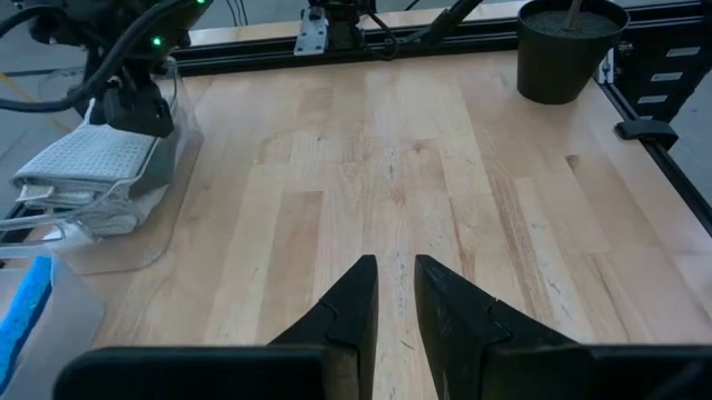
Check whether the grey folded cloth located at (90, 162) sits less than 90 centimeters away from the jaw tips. Yep.
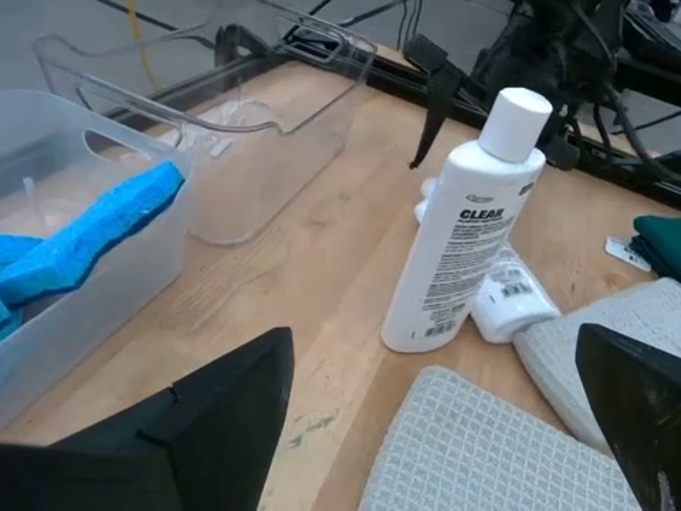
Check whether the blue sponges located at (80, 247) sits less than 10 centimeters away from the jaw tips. Nope.
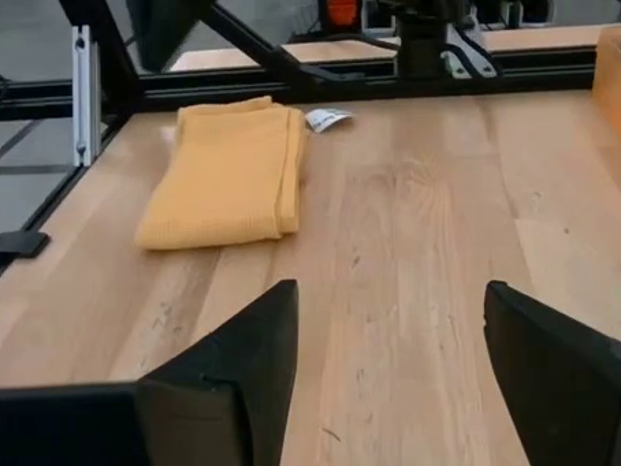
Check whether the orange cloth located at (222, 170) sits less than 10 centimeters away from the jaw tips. Nope.
